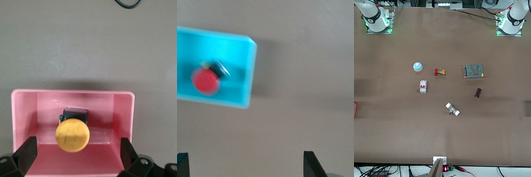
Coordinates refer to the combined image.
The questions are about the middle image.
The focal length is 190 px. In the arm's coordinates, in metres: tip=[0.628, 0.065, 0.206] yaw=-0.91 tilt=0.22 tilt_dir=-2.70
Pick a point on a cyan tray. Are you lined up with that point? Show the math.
Cyan tray: at (240, 48)
Where the gripper would land: (259, 82)
Error right in the picture ≈ -0.032 m
Error up in the picture ≈ 0.063 m
Picture right, in the arm's axes = (cos(yaw), sin(yaw)) = (cos(-0.91), sin(-0.91)) = (0.614, -0.790)
Picture up, in the arm's axes = (-sin(yaw), cos(yaw)) = (0.790, 0.614)
Move = error right × picture right + error up × picture up = -0.032 × (0.614, -0.790) + 0.063 × (0.790, 0.614) = (0.030, 0.064) m
Target = tip + move = (0.628, 0.065) + (0.030, 0.064) = (0.658, 0.129) m
Length of the move = √(0.030² + 0.064²) = 0.071 m
Lined up (within 0.02 m)? 0.071 ≥ 0.02, so no
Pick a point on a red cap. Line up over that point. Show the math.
Red cap: at (206, 81)
Where the gripper would land: (259, 82)
Error right in the picture ≈ -0.074 m
Error up in the picture ≈ 0.027 m
Picture right, in the arm's axes = (cos(yaw), sin(yaw)) = (cos(-0.91), sin(-0.91)) = (0.614, -0.790)
Picture up, in the arm's axes = (-sin(yaw), cos(yaw)) = (0.790, 0.614)
Move = error right × picture right + error up × picture up = -0.074 × (0.614, -0.790) + 0.027 × (0.790, 0.614) = (-0.024, 0.075) m
Target = tip + move = (0.628, 0.065) + (-0.024, 0.075) = (0.604, 0.140) m
Length of the move = √((-0.024)² + 0.075²) = 0.079 m
Lined up already (within 0.02 m)? 0.079 ≥ 0.02, so no
